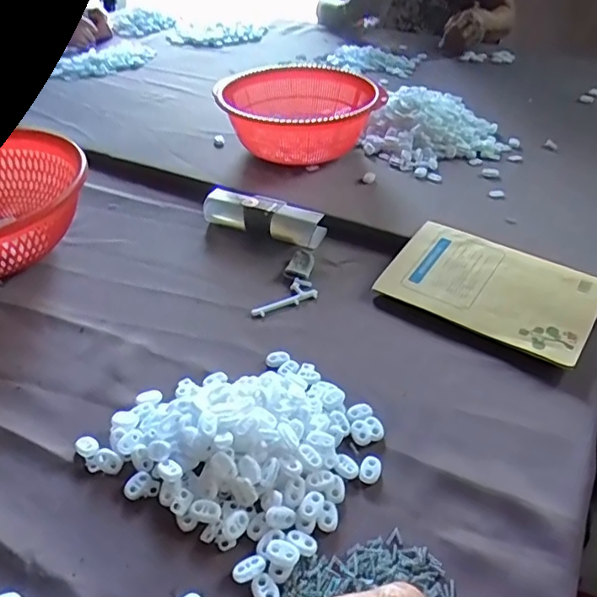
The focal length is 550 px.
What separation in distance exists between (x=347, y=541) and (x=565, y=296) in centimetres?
34.6

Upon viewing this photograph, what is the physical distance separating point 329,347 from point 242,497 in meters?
0.180

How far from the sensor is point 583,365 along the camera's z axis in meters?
0.503

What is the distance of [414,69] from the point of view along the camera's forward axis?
1278 mm

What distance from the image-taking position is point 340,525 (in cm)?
39.4

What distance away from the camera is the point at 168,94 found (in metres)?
1.091

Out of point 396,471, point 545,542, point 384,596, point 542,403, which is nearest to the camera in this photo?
point 384,596

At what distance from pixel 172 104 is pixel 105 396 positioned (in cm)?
72.3

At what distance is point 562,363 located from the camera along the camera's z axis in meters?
0.503

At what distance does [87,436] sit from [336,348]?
0.236 meters

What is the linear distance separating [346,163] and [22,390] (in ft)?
1.786

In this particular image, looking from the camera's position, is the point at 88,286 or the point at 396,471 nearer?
the point at 396,471

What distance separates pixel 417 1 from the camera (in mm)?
1527

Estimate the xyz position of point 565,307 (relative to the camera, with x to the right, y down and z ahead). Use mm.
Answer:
(269, 9, 552)

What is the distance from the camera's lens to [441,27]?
4.864ft

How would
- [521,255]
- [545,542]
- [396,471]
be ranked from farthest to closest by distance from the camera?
[521,255], [396,471], [545,542]

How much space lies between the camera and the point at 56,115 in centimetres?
100.2

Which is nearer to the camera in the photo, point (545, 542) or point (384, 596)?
point (384, 596)

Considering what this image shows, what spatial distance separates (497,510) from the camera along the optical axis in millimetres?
403

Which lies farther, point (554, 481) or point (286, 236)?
point (286, 236)

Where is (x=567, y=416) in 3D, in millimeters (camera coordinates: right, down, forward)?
(232, 102, 473)

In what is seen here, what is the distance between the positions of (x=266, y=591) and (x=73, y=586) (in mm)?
129

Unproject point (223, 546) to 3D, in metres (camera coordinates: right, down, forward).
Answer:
(-0.052, 0.173, 0.382)
